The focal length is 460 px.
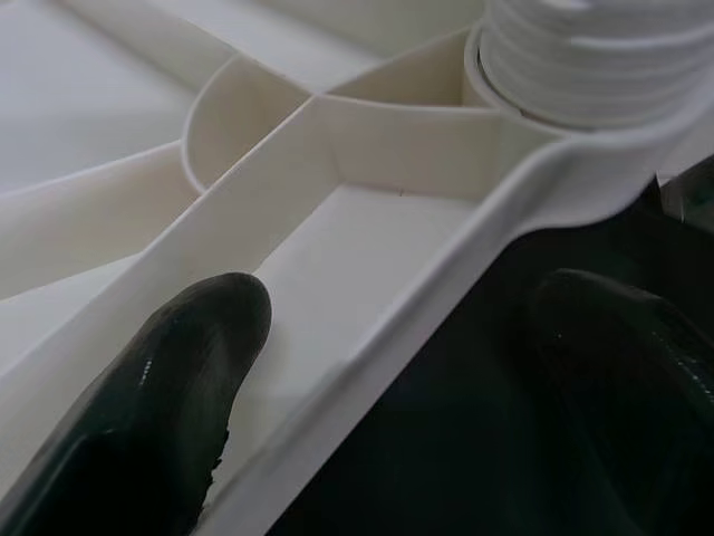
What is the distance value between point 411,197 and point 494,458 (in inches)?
2.81

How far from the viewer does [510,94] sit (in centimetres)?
10.4

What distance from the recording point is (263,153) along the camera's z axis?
135 mm

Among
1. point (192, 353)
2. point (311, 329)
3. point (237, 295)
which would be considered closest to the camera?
point (192, 353)

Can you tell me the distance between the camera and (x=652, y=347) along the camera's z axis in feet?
0.22

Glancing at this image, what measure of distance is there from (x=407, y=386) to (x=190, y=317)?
0.176ft

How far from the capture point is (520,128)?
0.10m

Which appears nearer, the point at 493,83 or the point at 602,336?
the point at 602,336

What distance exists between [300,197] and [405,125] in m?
0.04

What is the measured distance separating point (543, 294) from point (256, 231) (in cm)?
7.7

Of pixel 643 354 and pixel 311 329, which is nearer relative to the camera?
pixel 643 354

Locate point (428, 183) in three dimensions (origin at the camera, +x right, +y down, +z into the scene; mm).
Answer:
(18, -25, 130)

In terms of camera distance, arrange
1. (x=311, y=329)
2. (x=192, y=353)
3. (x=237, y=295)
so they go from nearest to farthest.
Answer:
(x=192, y=353)
(x=237, y=295)
(x=311, y=329)

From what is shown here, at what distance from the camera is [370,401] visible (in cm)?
9.2

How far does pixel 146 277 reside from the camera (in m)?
0.10

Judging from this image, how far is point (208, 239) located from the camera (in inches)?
4.67

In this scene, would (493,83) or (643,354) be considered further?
(493,83)

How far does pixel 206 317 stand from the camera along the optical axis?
0.242 feet

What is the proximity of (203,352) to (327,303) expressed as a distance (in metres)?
0.05

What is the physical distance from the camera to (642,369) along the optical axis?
0.07 metres

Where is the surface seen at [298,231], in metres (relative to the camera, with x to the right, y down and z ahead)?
(-0.019, -0.012, 0.134)

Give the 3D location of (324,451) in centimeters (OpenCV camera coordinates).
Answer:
(-0.8, 3.5, 9.0)

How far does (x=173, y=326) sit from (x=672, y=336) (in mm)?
71
